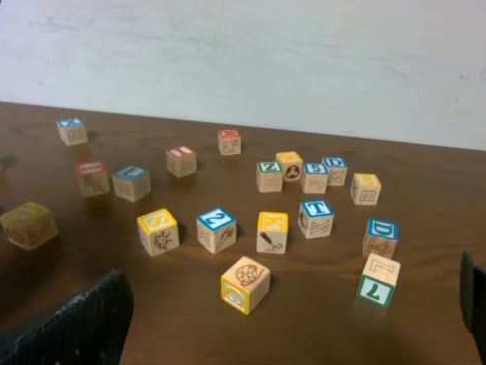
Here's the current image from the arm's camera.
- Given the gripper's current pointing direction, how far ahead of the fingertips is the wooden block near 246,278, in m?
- I'd say 0.14 m.
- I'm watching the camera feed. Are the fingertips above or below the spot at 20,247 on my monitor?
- In the picture, the fingertips are below the spot at 20,247.
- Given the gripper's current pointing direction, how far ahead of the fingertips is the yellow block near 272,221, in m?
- I'd say 0.22 m.
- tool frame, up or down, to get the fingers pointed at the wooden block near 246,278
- You'd move down.
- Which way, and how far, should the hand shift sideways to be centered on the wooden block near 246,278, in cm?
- 4 cm left or so.
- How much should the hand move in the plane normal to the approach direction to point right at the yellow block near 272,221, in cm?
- Move the gripper 2 cm left and 11 cm down.
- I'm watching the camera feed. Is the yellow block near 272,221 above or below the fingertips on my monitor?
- The yellow block near 272,221 appears above the fingertips in the image.
